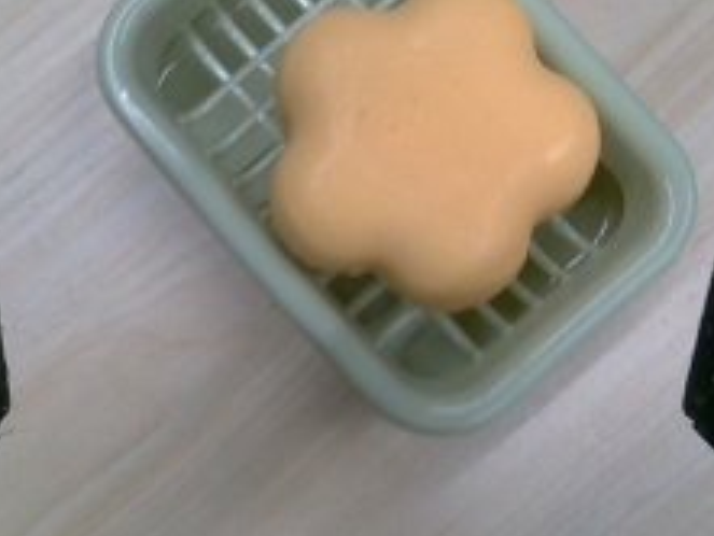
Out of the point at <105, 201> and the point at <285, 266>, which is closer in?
the point at <285, 266>
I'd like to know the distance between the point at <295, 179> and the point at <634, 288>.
about 0.073 meters
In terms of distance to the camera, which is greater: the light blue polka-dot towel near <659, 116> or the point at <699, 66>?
no light blue polka-dot towel in view
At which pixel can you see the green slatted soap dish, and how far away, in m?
<631, 172>, 0.157 meters
